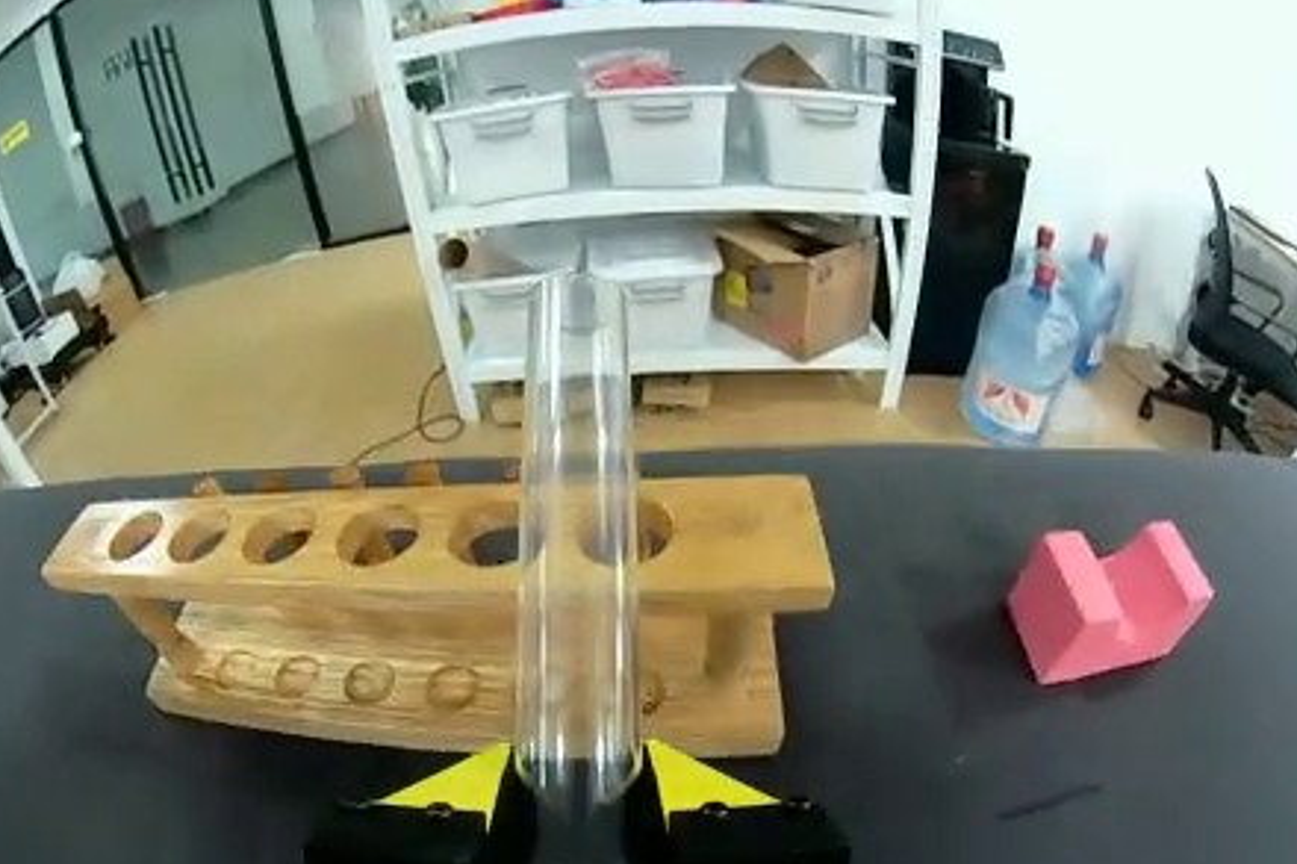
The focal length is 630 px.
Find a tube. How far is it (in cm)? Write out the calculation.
Location: (576, 629)
Edges: (517, 759), (638, 759)
Apparent span = 638 - 517 = 121 px
Physical span: about 2.0 cm
Distance = focal length * physical span / apparent span = 630 * 2.0 / 121 = 10.4 cm
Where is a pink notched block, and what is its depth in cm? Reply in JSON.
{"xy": [1089, 614], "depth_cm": 15.8}
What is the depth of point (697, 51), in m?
1.273
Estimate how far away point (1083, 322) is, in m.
1.423
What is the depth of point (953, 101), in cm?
118.6
